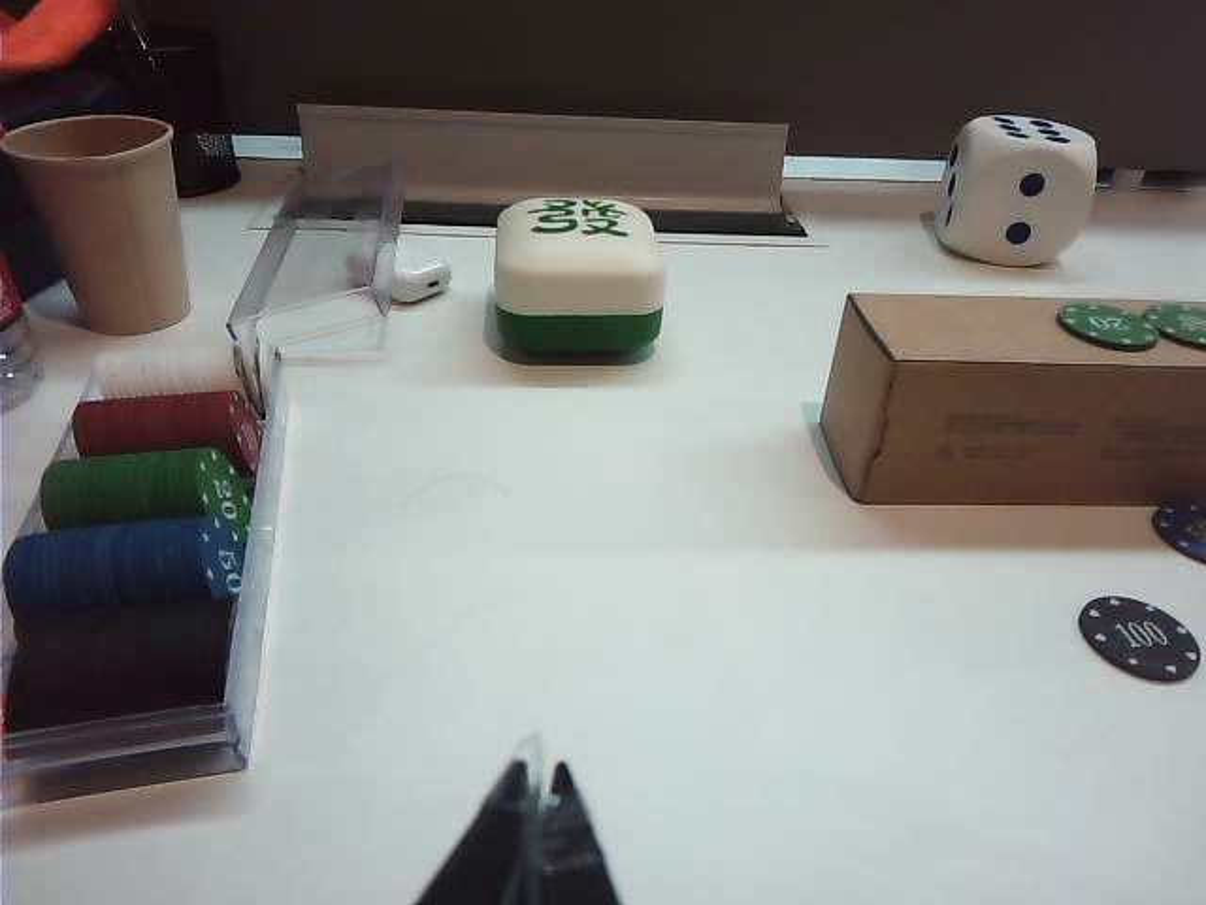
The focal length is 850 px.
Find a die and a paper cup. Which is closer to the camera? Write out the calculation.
Die: pixel (1016, 185), depth ~ 56.2 cm
Paper cup: pixel (100, 215), depth ~ 40.8 cm
Comparison: 40.8 < 56.2
Answer: paper cup
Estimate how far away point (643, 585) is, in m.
0.314
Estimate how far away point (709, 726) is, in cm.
26.4
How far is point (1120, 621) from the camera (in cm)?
30.8
